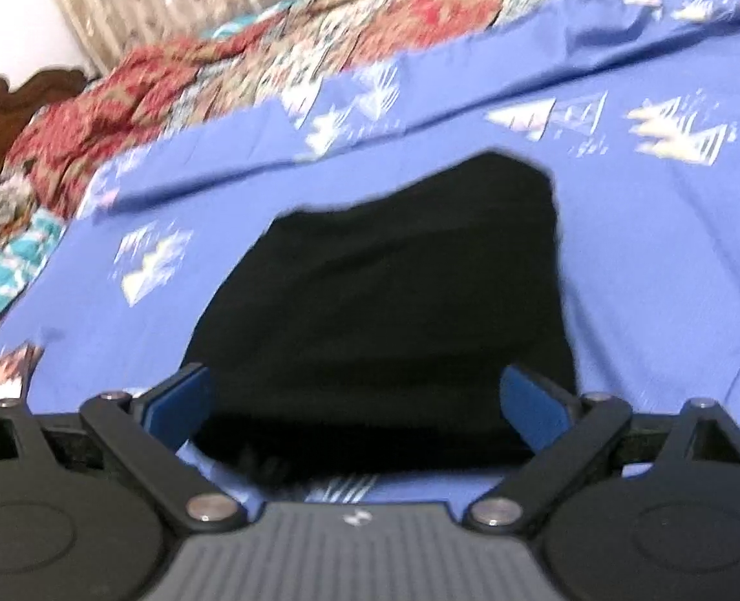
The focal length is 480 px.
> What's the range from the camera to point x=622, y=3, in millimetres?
511 millimetres
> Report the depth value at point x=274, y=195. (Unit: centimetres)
60.5 centimetres
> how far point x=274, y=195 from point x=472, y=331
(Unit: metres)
0.442 metres
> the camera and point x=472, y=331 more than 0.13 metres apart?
yes
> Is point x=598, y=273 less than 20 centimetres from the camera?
no
